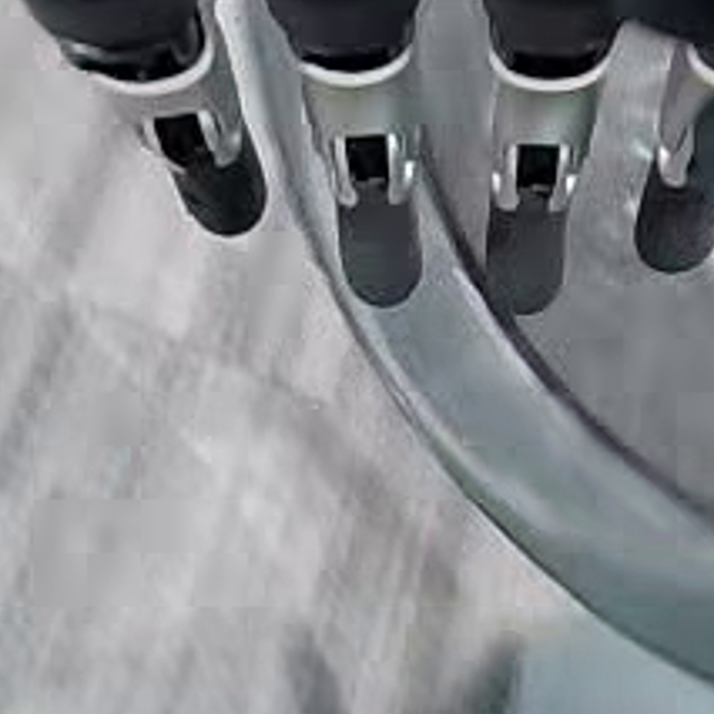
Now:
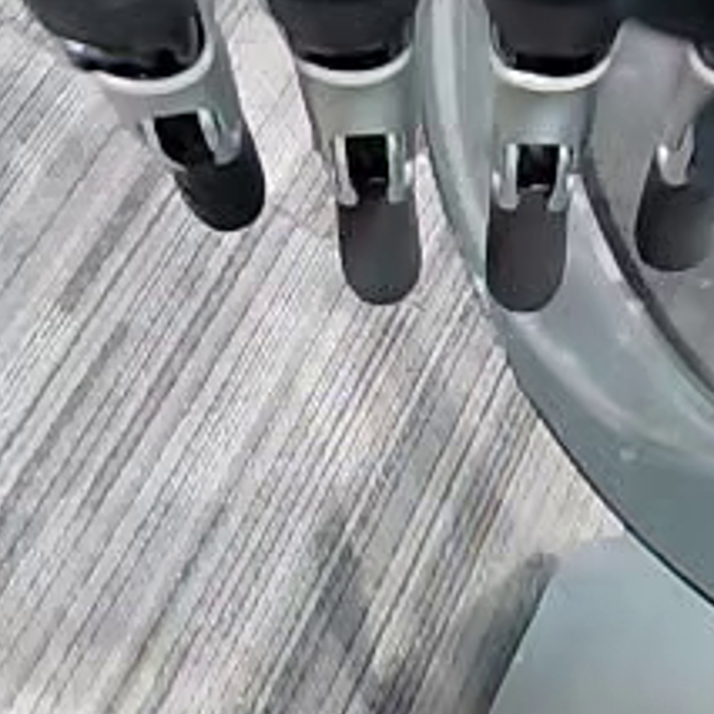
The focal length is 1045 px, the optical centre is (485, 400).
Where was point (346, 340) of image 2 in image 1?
[281, 458]
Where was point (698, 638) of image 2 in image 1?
[678, 697]
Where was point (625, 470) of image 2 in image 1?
[577, 559]
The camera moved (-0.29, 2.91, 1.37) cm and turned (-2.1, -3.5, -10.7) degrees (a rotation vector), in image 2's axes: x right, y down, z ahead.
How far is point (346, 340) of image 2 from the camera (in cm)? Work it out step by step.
Match in image 1: (281, 458)
Lens distortion: small
With the camera's turn undone = (281, 458) rotated by (2.1, 3.5, 10.7) degrees = (343, 387)
Disparity in y = 387 − 340 = 47 px
Pixels from centre = 387 − 400 = -13 px
Depth = (focal length × move down − pixels from centre × move ahead) / disparity = (1045 × 2.91 − (-13) × 1.37) / 47 = (3040.95 − (-17.81)) / 47 = 3058.76 / 47 = 65.1 cm
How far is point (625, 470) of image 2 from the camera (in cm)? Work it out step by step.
Match in image 1: (577, 559)
Lens distortion: small
With the camera's turn undone = (577, 559) rotated by (2.1, 3.5, 10.7) degrees = (613, 541)
Disparity in y = 541 − 470 = 71 px
Pixels from centre = 541 − 400 = 141 px
Depth = (focal length × move down − pixels from centre × move ahead) / disparity = (1045 × 2.91 − 141 × 1.37) / 71 = (3040.95 − 193.17) / 71 = 2847.78 / 71 = 40.1 cm
